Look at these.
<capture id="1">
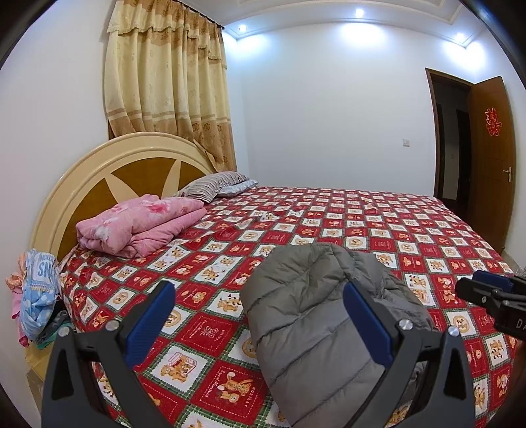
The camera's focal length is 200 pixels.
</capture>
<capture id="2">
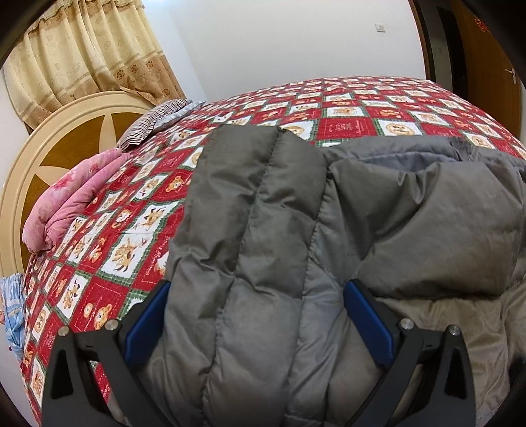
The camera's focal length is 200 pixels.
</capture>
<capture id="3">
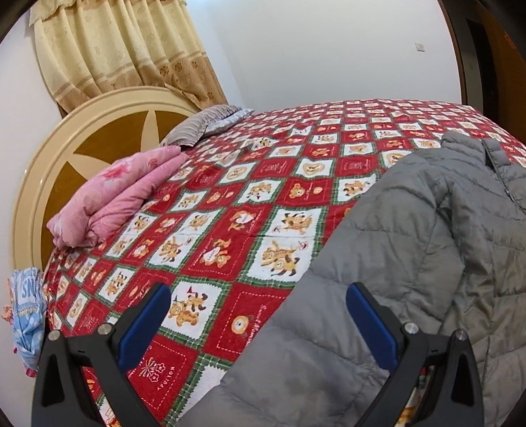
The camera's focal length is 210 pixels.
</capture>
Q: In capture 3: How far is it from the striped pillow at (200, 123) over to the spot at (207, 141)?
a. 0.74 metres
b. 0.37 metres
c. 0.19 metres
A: c. 0.19 metres
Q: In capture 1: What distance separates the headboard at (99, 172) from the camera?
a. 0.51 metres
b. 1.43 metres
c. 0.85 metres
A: c. 0.85 metres
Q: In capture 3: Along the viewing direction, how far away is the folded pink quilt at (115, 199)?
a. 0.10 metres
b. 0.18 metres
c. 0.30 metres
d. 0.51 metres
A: d. 0.51 metres
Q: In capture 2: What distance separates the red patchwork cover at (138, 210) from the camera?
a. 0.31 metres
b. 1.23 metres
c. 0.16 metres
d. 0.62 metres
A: a. 0.31 metres
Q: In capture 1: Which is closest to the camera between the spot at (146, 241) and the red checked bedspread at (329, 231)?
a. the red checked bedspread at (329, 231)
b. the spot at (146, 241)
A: b. the spot at (146, 241)
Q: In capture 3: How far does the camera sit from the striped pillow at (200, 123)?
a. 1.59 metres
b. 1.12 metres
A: b. 1.12 metres
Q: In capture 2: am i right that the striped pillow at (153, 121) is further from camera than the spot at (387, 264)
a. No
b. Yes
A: b. Yes
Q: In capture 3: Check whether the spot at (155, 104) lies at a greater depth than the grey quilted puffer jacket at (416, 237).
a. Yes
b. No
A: a. Yes
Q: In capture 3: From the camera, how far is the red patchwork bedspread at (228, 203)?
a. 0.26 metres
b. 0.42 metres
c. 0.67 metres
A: b. 0.42 metres
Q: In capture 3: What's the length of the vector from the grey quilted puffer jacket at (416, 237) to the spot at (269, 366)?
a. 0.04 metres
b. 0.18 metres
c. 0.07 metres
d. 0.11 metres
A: b. 0.18 metres
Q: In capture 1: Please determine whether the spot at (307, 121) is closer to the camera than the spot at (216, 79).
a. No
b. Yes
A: a. No
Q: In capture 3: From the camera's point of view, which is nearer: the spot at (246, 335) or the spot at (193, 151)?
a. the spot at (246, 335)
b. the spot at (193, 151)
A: a. the spot at (246, 335)
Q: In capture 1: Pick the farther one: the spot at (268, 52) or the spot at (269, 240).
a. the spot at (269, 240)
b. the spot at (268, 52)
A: b. the spot at (268, 52)
